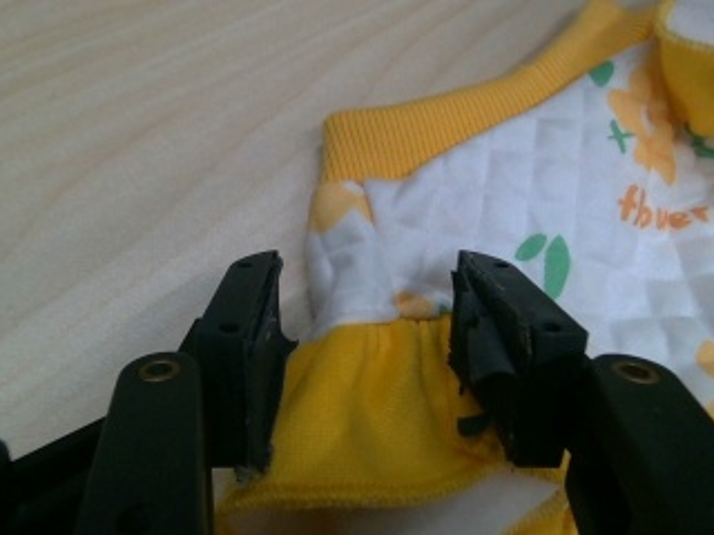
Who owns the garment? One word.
Unknown
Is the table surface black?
No, it's light wood-coloured
Guess how far the spot at column 226, row 235 is from the lens. Use inches. Answer in a sentence.
The depth is 4.8 inches.
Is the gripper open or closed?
Open, with fingers apart
Which object lies further away from the lens, the spot at column 63, row 424 or the spot at column 297, row 188? Tell me briefly.
The spot at column 297, row 188.
